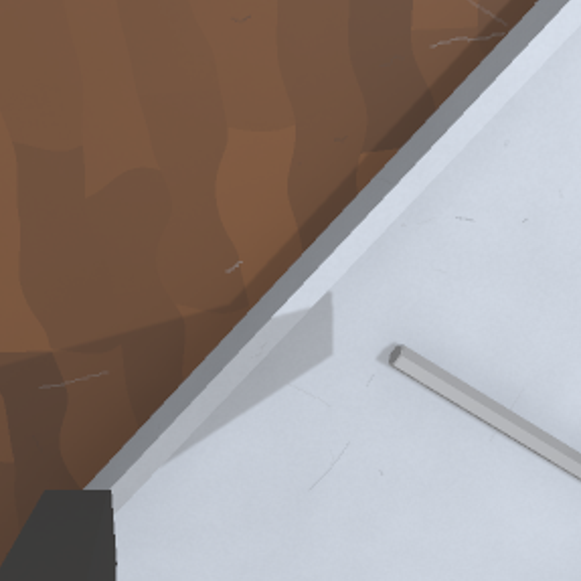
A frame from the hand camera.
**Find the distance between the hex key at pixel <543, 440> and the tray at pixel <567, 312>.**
1.1 inches

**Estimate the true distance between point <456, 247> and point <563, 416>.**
1.8 inches

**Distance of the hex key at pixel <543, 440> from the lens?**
8.6 inches

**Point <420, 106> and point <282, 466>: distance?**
3.1 inches

